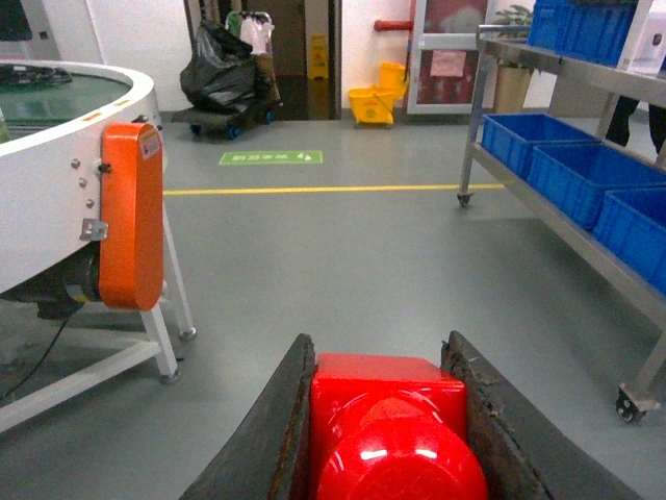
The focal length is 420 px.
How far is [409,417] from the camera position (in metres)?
0.072

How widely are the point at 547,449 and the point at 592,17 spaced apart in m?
1.926

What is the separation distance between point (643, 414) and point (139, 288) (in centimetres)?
144.8

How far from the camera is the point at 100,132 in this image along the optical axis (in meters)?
0.945

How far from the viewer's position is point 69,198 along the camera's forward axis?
87.4 cm

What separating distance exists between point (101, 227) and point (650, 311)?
143.1 centimetres

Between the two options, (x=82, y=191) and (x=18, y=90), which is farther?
(x=18, y=90)

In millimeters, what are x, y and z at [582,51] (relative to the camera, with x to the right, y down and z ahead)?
(925, -798, 1576)

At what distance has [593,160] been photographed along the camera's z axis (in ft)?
6.026

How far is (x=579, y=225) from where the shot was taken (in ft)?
4.863

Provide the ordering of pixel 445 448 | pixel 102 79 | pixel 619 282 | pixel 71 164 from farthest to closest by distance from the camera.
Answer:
pixel 102 79 > pixel 619 282 > pixel 71 164 > pixel 445 448

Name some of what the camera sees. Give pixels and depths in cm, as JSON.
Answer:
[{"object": "red block", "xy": [390, 431], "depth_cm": 6.8}]

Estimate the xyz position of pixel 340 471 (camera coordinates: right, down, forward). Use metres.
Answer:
(0.000, 0.033, 0.065)

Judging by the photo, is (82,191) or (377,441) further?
(82,191)

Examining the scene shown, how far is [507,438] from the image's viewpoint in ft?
0.233

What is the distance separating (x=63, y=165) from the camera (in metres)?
0.854

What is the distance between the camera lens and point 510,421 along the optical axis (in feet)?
0.230

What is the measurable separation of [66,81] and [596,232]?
2.013 m
